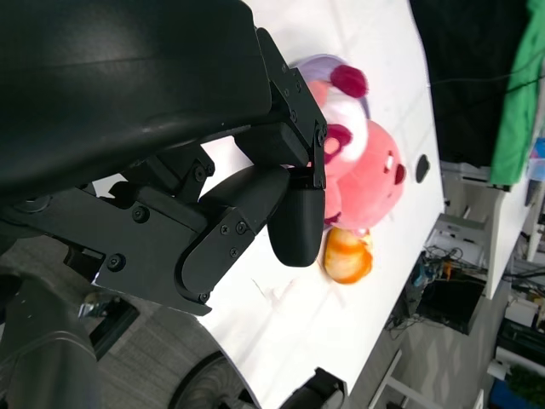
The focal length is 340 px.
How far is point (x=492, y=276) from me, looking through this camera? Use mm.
Approximately 1374mm.
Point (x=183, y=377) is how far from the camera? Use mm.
Approximately 1338mm.
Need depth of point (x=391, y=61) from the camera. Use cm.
Approximately 52.1cm.
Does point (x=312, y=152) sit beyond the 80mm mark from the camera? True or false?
True.
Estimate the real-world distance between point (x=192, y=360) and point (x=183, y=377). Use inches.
Approximately 2.8in.
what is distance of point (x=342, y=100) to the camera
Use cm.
Approximately 29.7cm.
